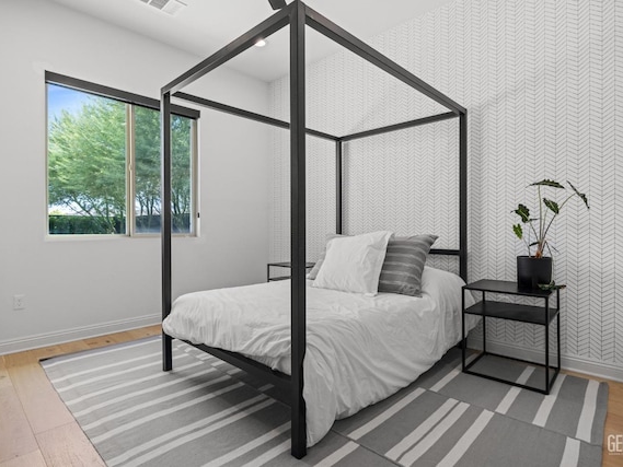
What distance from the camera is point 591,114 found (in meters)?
2.37

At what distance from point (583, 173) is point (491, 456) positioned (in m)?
1.85

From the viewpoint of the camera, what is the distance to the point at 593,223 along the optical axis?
2.37 m

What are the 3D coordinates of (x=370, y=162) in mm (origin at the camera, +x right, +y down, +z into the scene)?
(546, -662, 3464)

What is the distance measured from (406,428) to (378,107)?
8.72ft

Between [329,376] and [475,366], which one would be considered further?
[475,366]

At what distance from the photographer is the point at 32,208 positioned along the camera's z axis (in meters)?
2.76

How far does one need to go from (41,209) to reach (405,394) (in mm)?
2915

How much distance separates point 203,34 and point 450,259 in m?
2.94

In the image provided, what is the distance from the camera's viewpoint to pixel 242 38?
69.1 inches

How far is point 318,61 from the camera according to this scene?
3.93 meters

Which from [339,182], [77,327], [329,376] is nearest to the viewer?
[329,376]

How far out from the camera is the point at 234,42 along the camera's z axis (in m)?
1.80

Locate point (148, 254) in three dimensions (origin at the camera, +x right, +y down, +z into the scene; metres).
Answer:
(-1.54, 0.20, 3.45)

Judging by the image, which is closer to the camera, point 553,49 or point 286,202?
point 553,49

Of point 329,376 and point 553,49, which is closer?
point 329,376

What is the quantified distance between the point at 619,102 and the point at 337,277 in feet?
6.60

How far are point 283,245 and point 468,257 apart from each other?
83.1 inches

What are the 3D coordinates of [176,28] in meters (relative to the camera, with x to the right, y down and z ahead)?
(-1.20, -1.82, 3.26)

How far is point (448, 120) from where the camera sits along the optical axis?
2.99 m

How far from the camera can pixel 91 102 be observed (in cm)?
320

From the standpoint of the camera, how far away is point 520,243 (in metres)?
2.64

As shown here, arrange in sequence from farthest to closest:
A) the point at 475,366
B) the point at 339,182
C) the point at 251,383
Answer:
the point at 339,182
the point at 475,366
the point at 251,383
